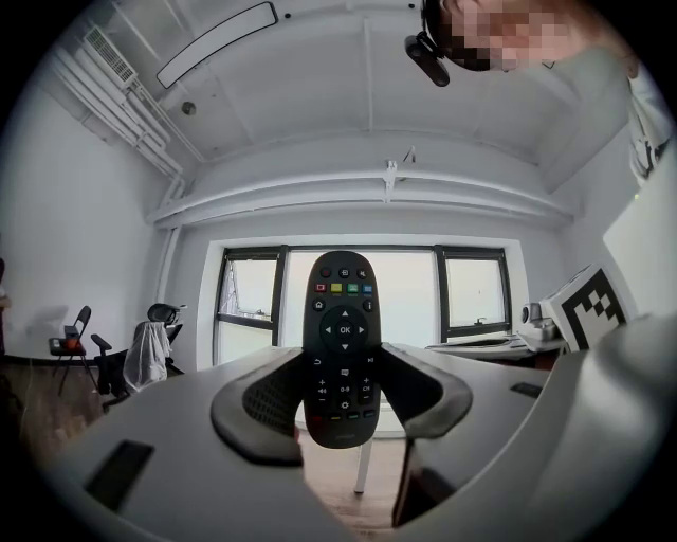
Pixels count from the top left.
[INFO] the spot at [385, 310] → the remote control at [342, 340] length: 1.52 m
[INFO] Euclidean distance the spot at [270, 249] to the spot at [404, 127]: 2.17 m
